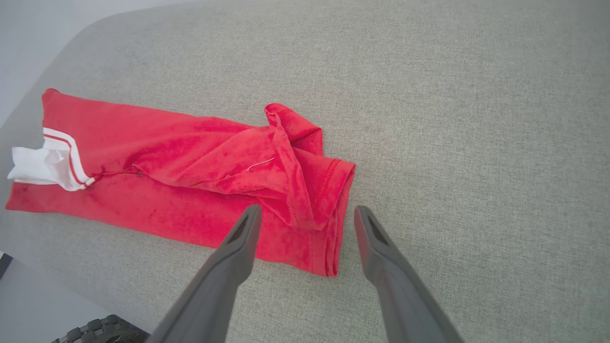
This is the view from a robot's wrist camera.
Distance of the spot at pixel (522, 271) from the lens (cm)?
~16.1 cm
Based on this photo, what's the distance between the spot at pixel (276, 24) and the spot at pixel (470, 308) (cm)?
~37.4 cm
depth check: the spot at pixel (290, 70) beyond the spot at pixel (431, 226)? (yes/no)
yes
